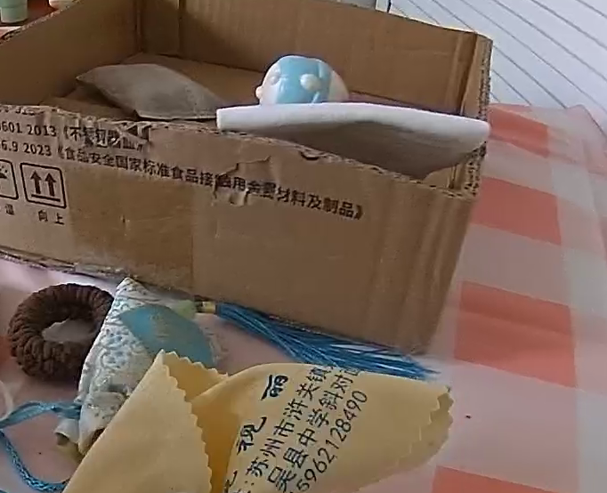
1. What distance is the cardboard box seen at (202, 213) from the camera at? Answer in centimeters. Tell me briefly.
The camera is 24.5 cm from the cardboard box seen at (202, 213).
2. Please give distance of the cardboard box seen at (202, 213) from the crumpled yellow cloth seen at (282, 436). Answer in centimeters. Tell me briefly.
They're about 12.8 cm apart.
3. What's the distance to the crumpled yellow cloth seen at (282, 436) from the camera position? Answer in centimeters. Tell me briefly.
13.2 cm.
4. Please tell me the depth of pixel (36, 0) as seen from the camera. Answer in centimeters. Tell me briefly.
I'd estimate 79.5 cm.
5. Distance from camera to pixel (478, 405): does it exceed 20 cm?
yes
